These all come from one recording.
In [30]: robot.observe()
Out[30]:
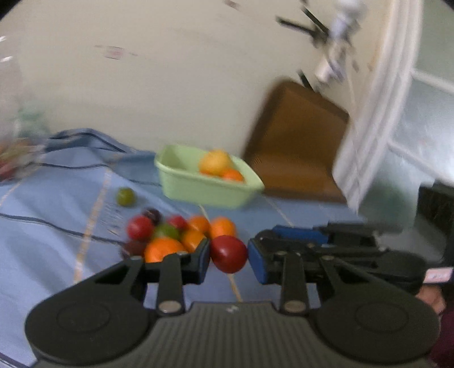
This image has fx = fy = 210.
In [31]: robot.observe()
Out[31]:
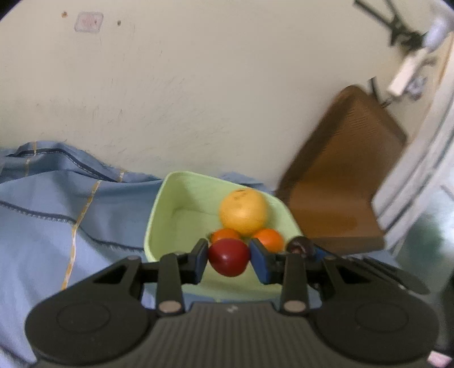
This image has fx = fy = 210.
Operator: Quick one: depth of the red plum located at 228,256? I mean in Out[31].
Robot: 5.5 in
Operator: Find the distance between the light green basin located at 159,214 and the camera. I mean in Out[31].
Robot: 8.4 in
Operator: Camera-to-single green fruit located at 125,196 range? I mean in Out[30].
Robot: 10.1 in
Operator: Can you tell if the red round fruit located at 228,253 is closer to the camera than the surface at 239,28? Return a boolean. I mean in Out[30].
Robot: True
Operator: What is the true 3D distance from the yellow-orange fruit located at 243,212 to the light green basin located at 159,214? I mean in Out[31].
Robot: 3.9 in
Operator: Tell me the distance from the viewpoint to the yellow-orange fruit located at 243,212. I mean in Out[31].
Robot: 10.0 in
